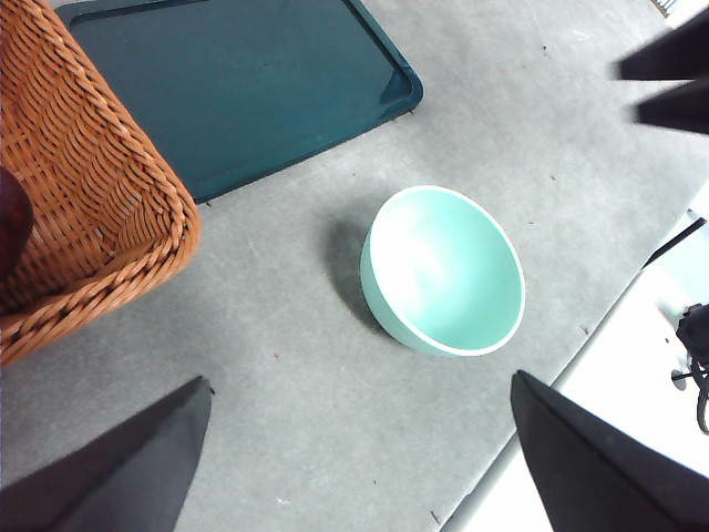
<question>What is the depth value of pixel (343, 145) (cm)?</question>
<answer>About 40.6 centimeters from the camera.</answer>
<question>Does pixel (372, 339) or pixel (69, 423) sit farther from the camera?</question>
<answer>Pixel (372, 339), it's more distant.</answer>
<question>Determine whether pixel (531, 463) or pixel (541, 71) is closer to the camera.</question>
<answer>Pixel (531, 463) is closer to the camera.</answer>
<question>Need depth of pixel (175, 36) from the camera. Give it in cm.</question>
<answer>It's roughly 37.2 centimeters from the lens.</answer>
